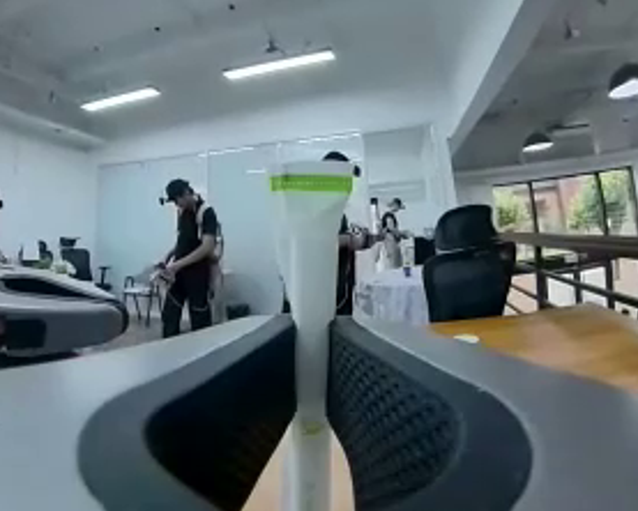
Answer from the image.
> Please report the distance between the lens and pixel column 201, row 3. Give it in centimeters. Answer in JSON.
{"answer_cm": 313.3}
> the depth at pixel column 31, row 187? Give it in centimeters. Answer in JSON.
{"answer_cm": 433.0}
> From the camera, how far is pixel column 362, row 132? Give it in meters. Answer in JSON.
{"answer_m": 4.225}
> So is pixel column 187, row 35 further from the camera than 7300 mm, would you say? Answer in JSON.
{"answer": false}
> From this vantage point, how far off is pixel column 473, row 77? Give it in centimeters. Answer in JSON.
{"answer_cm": 249.0}
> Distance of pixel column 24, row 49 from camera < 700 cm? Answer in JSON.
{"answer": true}
